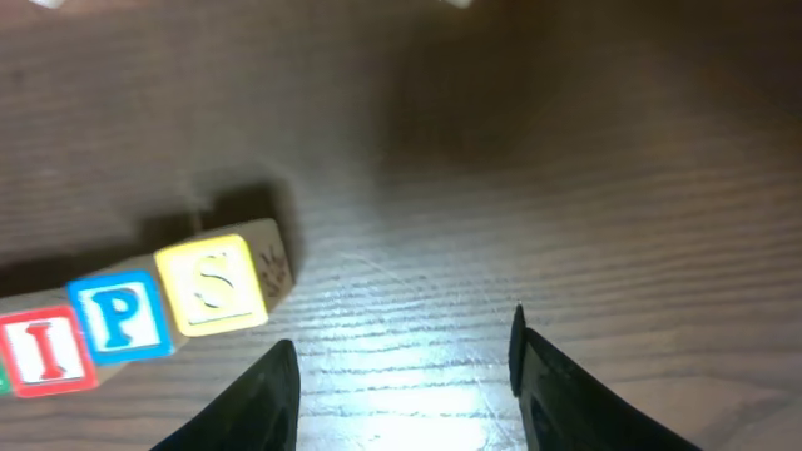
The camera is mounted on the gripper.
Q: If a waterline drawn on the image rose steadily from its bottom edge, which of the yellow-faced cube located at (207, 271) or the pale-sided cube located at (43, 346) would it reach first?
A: the pale-sided cube
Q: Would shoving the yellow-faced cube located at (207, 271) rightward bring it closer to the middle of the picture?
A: yes
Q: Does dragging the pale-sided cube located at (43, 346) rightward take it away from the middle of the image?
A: no
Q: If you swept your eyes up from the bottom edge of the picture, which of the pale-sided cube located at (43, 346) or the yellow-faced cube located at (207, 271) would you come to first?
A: the pale-sided cube
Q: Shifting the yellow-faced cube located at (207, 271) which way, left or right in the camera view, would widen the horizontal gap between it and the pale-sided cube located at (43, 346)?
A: right
